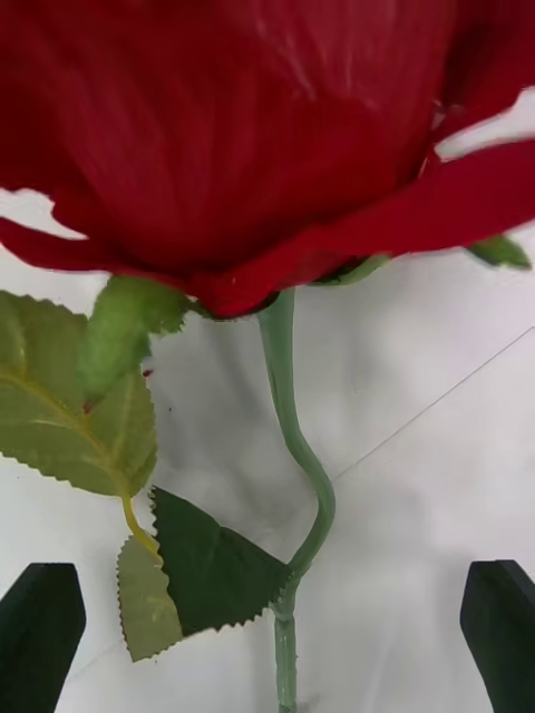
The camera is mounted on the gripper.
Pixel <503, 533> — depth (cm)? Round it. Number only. 11
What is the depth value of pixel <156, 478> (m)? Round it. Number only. 0.13
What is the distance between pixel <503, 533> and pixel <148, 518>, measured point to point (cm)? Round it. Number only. 10
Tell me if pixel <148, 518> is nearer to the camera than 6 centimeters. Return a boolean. False
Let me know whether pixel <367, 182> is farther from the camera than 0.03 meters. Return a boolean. True
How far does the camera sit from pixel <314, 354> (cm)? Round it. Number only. 11
